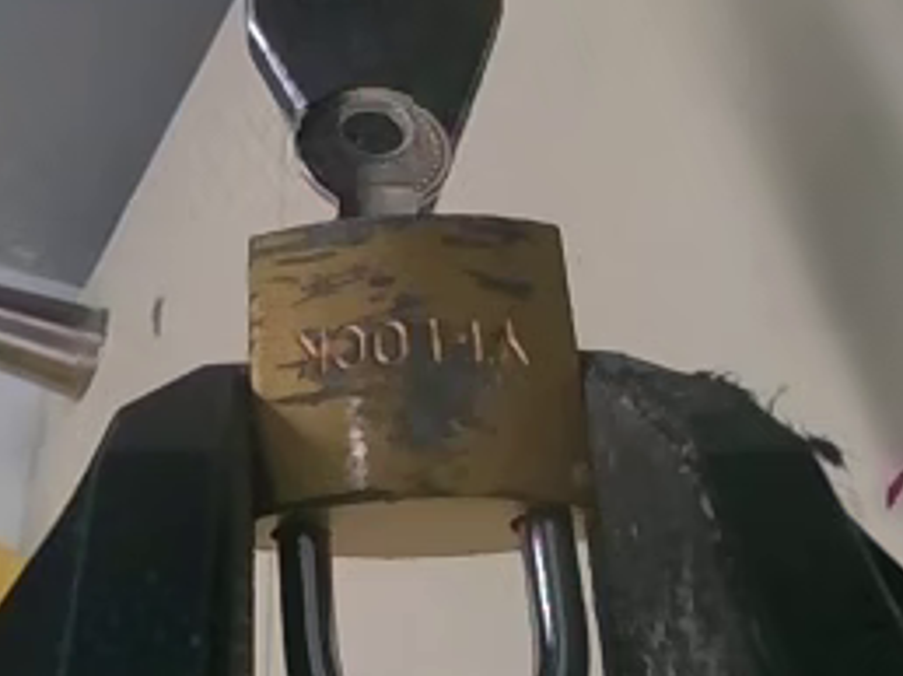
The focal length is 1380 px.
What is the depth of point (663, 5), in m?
0.279
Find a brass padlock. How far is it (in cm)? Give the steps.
Location: (414, 355)
Endpoints: (406, 217), (427, 553)
Apparent span = √((427 − 406)² + (553 − 217)²) = 337 px
Actual span ≈ 2.5 cm
Distance from the camera = focal length × actual span ÷ apparent span = 1380 × 2.5 ÷ 337 = 10.2 cm
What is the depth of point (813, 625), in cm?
6.7
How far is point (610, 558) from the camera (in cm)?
9.1
